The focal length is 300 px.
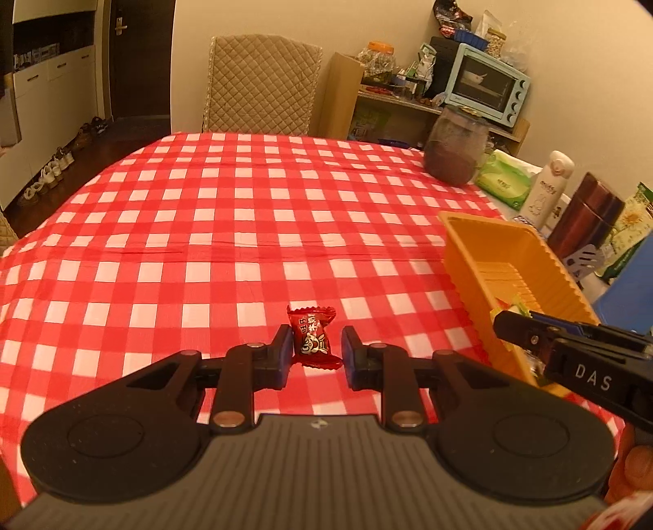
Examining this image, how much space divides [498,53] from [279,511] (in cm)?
153.4

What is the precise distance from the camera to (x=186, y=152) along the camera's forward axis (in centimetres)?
51.2

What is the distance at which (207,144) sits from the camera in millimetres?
549

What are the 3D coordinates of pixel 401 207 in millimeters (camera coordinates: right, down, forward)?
(141, -83, 492)

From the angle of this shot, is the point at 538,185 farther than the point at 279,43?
No

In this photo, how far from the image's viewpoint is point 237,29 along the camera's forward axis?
1.004 meters

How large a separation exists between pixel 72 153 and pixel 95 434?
2.791 m

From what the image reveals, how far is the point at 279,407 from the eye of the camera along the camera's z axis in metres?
0.227

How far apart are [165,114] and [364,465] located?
3.202 meters

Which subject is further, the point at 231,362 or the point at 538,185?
the point at 538,185

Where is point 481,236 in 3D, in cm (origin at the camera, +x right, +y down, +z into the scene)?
(23.8, -3.0, 39.7)

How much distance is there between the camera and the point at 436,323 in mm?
322

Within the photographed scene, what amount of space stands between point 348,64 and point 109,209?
1010 mm

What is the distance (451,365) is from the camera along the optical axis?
0.084 m

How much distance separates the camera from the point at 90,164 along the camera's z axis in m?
1.782

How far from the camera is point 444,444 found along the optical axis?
0.049 meters

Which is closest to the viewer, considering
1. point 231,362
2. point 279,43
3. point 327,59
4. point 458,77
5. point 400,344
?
point 231,362
